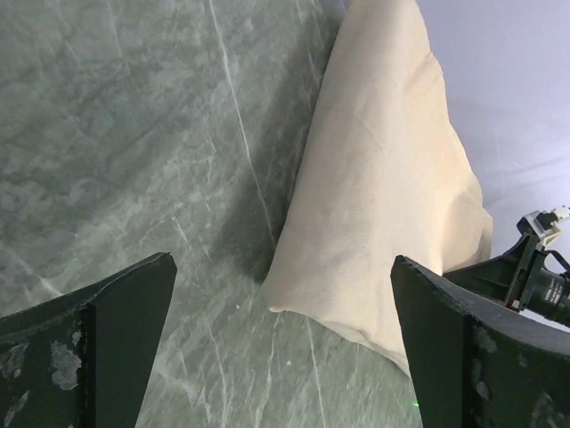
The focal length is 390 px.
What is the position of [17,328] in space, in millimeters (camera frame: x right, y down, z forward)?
(-53, 23, 77)

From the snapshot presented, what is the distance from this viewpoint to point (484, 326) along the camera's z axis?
3.05 inches

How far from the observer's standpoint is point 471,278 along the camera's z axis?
48.9 cm

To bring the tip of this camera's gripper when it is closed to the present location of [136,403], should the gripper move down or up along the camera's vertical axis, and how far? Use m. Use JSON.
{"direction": "down", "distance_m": 0.040}

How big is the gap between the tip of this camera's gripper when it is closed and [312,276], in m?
0.071

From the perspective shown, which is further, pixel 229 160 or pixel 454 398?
pixel 229 160

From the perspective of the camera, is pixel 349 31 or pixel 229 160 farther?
pixel 349 31

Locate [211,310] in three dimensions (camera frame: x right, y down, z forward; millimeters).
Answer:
(-43, 58, 230)

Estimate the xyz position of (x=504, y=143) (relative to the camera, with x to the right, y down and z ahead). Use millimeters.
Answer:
(349, -112, 596)

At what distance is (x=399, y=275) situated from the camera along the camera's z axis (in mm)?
136

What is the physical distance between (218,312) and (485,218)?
47.1cm

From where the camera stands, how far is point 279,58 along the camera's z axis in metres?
0.301

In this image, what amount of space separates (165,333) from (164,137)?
0.104 m

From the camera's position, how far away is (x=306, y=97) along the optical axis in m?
0.332

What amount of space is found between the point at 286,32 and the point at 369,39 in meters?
0.068

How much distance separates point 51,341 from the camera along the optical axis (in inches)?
3.01

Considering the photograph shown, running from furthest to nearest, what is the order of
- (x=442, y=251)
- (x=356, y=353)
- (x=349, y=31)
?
(x=442, y=251)
(x=356, y=353)
(x=349, y=31)

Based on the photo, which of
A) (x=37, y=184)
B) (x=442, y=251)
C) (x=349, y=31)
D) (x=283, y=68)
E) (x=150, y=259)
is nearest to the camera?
(x=150, y=259)

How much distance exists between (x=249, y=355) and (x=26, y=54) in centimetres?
20.3

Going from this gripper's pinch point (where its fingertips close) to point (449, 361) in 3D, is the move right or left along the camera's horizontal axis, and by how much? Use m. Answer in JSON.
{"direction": "right", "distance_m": 0.042}

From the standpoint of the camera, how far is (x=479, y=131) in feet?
1.986

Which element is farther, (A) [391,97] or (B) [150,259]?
(A) [391,97]

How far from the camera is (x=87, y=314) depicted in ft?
0.294

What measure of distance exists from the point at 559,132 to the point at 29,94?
649 millimetres

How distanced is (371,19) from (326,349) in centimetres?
28.8

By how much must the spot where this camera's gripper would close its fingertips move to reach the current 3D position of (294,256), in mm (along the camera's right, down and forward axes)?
(7, 6, 74)

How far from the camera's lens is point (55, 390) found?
0.078 m
